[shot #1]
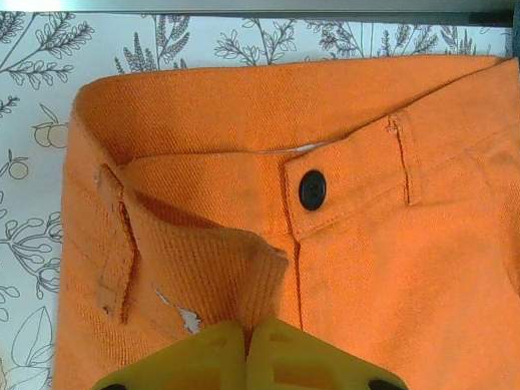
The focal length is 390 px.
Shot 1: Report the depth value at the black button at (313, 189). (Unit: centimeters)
~19.6 centimetres
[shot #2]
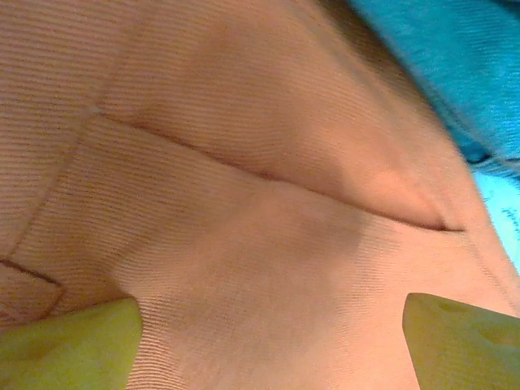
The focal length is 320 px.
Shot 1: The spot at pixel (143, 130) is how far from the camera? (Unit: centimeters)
~15.9 centimetres
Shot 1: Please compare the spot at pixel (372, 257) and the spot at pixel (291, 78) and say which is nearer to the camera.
the spot at pixel (291, 78)
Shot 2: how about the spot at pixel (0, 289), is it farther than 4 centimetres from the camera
yes
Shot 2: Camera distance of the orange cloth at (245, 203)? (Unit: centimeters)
~9.6 centimetres
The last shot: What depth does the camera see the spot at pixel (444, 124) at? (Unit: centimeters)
~11.2 centimetres
